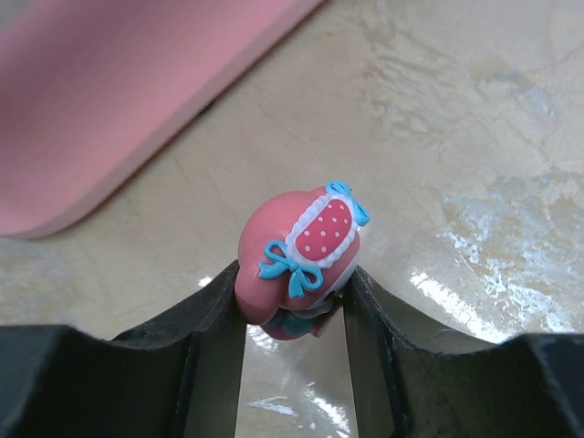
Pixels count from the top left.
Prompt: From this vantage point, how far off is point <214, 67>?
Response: 226mm

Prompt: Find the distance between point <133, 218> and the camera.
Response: 246mm

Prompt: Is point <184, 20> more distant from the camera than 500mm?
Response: no

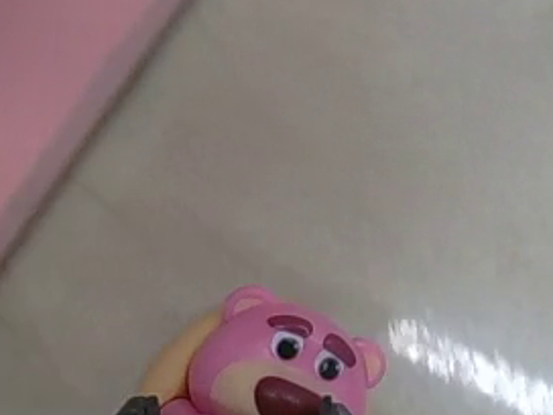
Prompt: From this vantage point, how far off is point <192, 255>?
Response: 223mm

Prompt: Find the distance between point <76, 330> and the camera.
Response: 219mm

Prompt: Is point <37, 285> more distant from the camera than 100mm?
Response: yes

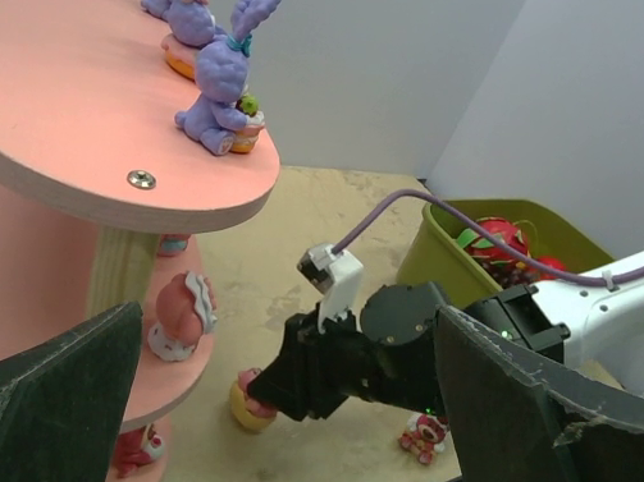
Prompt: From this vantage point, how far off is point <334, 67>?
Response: 987mm

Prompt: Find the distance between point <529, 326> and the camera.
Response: 401mm

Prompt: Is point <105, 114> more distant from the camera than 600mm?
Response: no

